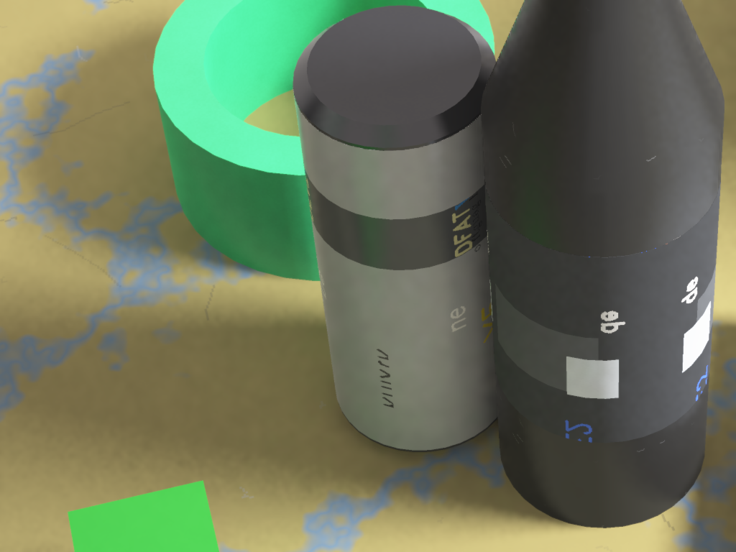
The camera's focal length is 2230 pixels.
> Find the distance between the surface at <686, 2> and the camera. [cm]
77.9 cm.
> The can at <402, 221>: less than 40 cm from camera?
Nope.
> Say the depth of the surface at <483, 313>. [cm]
61.8 cm.
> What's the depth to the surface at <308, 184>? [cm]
59.4 cm.
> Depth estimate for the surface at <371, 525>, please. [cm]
64.1 cm.
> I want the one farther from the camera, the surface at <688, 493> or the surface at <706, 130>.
The surface at <688, 493>.
